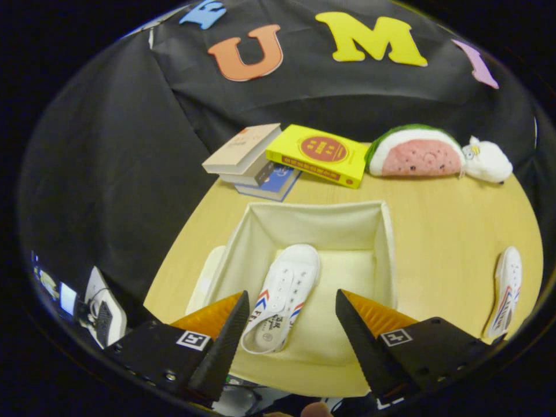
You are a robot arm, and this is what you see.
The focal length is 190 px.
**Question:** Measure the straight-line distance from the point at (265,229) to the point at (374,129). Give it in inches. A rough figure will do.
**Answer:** Approx. 24 in

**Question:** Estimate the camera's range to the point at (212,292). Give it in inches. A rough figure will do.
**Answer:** Approx. 7 in

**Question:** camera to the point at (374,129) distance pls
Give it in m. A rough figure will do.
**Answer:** Approx. 0.59 m

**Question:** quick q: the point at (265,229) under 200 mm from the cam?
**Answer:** Nope

